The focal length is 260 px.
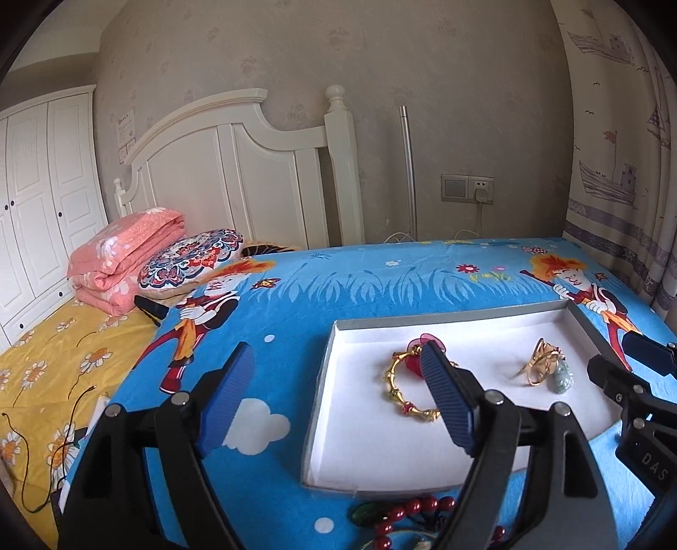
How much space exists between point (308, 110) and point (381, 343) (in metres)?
0.80

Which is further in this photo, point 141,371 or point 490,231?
point 490,231

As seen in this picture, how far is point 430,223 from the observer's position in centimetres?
80.0

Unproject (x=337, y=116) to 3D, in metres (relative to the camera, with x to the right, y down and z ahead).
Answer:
(0.001, -0.479, 0.663)

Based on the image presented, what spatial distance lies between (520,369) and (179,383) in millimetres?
356

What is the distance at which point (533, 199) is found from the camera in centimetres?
64.2

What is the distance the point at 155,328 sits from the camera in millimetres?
635

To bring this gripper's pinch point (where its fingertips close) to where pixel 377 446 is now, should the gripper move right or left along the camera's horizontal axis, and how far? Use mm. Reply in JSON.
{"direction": "right", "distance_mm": 30}

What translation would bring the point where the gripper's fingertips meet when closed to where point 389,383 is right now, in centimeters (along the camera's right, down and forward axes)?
(4.5, 5.4, 7.7)

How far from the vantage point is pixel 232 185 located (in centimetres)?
90.3

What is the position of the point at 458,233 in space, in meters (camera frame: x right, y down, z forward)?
(0.394, -0.147, 0.783)

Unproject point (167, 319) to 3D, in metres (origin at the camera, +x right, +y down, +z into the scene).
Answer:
(-0.272, 0.065, 0.350)

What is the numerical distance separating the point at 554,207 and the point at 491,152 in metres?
0.29

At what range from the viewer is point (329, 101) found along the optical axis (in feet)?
2.19

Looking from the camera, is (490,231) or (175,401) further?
(490,231)

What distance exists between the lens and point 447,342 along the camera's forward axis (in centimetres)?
24.6

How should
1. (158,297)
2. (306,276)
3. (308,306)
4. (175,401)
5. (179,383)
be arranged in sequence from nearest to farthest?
(175,401) < (179,383) < (308,306) < (306,276) < (158,297)

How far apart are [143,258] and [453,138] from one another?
1191mm

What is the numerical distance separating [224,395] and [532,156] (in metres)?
0.92

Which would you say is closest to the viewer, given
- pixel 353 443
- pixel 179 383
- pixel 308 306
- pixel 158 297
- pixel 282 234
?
pixel 353 443

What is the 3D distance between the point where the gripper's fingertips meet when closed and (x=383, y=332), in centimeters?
13.8

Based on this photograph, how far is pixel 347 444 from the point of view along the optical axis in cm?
16.8

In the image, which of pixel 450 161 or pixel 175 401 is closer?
pixel 175 401

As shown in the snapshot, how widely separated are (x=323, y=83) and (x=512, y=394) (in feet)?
2.99

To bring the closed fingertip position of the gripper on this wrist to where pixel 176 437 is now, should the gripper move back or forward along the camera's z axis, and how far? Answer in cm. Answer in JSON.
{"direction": "back", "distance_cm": 7.9}

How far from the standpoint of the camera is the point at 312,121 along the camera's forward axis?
75.3 centimetres

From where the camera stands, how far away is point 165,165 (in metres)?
0.95
